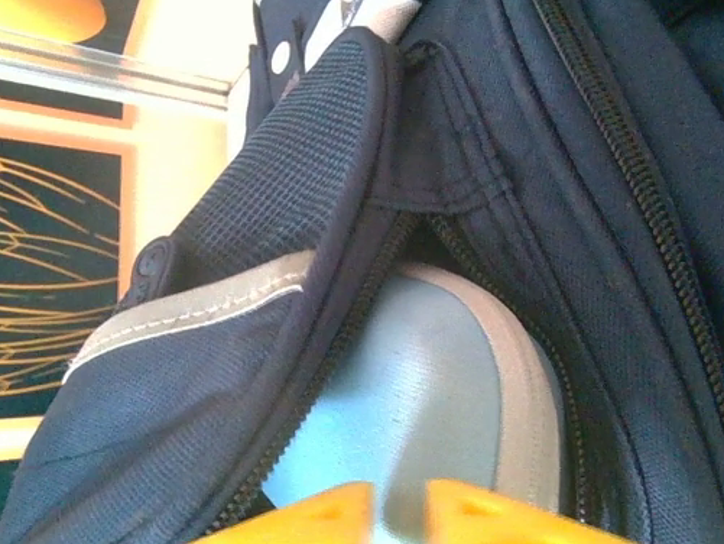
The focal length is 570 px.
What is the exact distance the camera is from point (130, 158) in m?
0.714

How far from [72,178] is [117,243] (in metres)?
0.088

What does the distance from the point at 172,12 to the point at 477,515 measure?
64.5 centimetres

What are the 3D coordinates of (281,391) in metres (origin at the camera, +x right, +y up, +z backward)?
(-0.014, -0.021, -0.099)

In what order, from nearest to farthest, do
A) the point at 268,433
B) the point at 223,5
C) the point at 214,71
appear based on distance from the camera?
the point at 268,433 < the point at 223,5 < the point at 214,71

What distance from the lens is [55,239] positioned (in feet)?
2.165

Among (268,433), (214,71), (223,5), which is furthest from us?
(214,71)

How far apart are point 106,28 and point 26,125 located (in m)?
0.144

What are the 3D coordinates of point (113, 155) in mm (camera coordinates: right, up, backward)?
(-299, 139, -706)

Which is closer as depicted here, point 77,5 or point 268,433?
point 268,433

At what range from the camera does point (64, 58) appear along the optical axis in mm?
669

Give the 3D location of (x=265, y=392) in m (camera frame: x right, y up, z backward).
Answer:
(-0.017, -0.021, -0.099)

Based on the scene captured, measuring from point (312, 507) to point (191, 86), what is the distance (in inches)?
29.13

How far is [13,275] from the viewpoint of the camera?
634 mm

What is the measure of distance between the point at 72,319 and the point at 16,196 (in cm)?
14.8

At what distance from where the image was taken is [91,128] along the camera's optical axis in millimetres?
698

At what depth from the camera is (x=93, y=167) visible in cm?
69.3

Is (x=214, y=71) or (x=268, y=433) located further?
(x=214, y=71)

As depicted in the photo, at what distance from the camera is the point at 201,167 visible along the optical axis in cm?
75.3

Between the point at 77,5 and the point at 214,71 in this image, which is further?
the point at 214,71

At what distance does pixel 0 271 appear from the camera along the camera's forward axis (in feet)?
2.065

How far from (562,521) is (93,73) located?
75.0 cm

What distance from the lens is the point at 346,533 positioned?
0.071 meters
